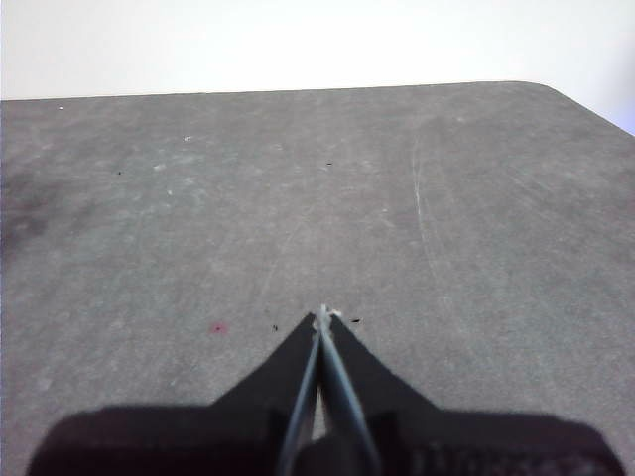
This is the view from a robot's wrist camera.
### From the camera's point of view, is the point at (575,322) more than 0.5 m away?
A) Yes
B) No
B

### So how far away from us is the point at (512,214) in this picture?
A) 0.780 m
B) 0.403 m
B

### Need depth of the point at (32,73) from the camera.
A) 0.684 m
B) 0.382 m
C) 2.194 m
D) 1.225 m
A

